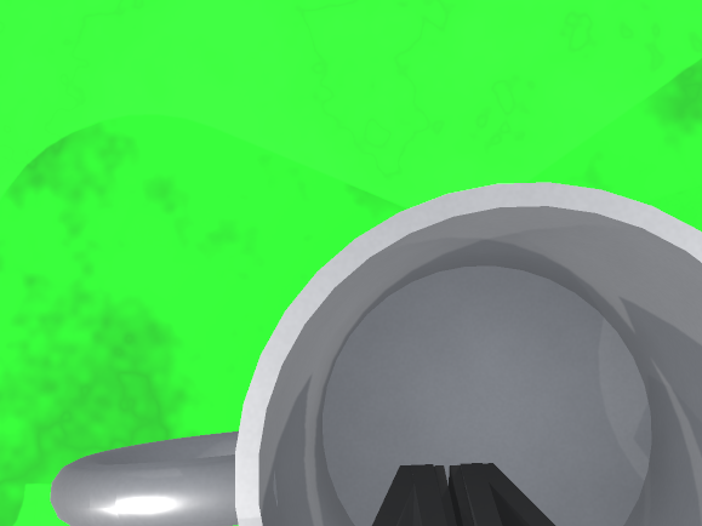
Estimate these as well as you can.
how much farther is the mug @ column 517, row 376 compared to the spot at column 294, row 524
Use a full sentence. Behind the spot at column 294, row 524, at a greater camera distance, sits the mug @ column 517, row 376, by 56 mm.
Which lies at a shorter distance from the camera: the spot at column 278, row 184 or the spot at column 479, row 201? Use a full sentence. When the spot at column 278, row 184 and the spot at column 479, row 201 are compared by distance to the camera, the closer is the spot at column 479, row 201.
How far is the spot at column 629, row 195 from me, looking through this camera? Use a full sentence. The distance from the camera to the spot at column 629, row 195 comes out to 200 mm.
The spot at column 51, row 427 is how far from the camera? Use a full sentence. Along the camera's viewing axis, the spot at column 51, row 427 is 204 mm out.
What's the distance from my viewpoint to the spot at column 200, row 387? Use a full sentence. From the viewpoint of this photo, the spot at column 200, row 387 is 203 mm away.
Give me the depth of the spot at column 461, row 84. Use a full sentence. Along the camera's viewing axis, the spot at column 461, row 84 is 205 mm out.
